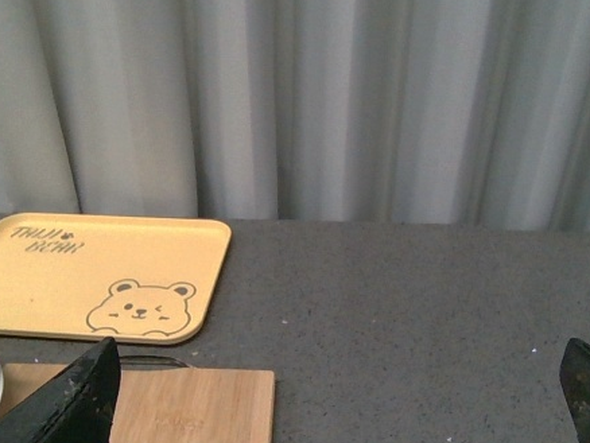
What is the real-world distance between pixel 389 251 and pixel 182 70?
0.337 meters

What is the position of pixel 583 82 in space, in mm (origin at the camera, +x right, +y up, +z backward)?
(340, 163, -636)

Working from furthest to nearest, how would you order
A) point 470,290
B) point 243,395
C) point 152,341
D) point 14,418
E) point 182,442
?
point 470,290, point 152,341, point 243,395, point 182,442, point 14,418

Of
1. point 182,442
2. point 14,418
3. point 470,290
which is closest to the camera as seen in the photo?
point 14,418

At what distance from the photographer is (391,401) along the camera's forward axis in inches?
17.76

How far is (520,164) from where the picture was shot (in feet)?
2.312

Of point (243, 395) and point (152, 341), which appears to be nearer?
point (243, 395)

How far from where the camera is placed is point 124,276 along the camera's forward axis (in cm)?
60.9

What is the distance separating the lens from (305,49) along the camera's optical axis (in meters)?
0.656

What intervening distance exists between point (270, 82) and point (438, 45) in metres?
0.204

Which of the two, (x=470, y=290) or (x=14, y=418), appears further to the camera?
(x=470, y=290)

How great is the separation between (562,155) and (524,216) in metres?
0.093

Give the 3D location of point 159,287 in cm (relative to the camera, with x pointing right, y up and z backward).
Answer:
(-15.0, -7.3, -59.2)

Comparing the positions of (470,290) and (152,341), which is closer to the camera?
(152,341)

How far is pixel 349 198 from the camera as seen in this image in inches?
28.54

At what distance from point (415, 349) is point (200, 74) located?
41.1 centimetres

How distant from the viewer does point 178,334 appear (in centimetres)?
51.4

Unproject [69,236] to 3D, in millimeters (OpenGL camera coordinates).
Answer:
(-292, -19, -687)

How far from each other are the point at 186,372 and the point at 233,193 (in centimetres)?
31.8

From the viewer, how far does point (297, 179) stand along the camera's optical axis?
2.432ft

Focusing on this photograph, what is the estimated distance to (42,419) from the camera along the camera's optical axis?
74mm

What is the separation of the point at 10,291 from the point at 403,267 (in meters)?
0.448

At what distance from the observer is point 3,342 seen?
0.515 metres
